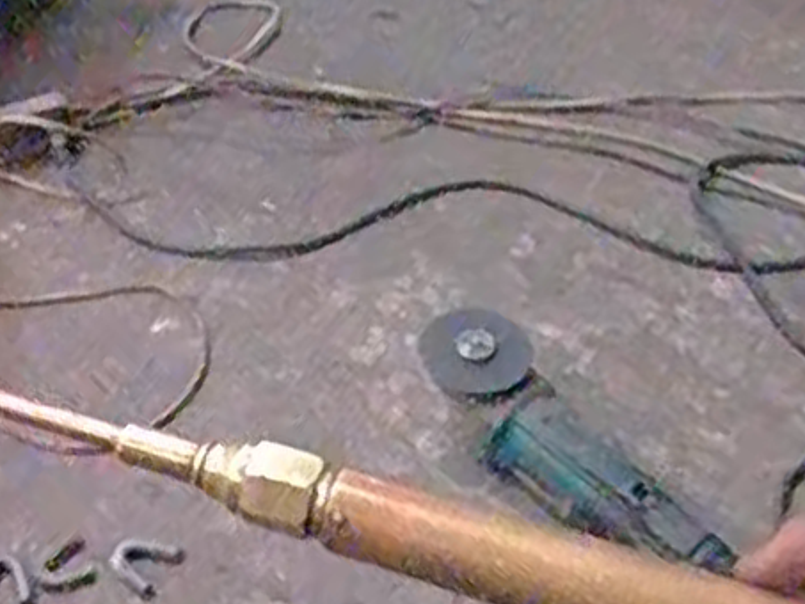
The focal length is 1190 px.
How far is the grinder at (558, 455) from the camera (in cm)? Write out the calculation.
Edges: (461, 306), (714, 572)
Physical size ≈ 28.7 cm
Size in pixels = √((714 − 461)² + (572 − 306)²) = 367 px
Depth = focal length × physical size / size in pixels = 1190 × 28.7 / 367 = 93.1 cm
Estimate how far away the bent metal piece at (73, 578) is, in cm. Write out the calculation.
Edges: (38, 574), (97, 574)
Physical size ≈ 4.7 cm
Size in pixels = 97 − 38 = 59 px
Depth = focal length × physical size / size in pixels = 1190 × 4.7 / 59 = 94.8 cm
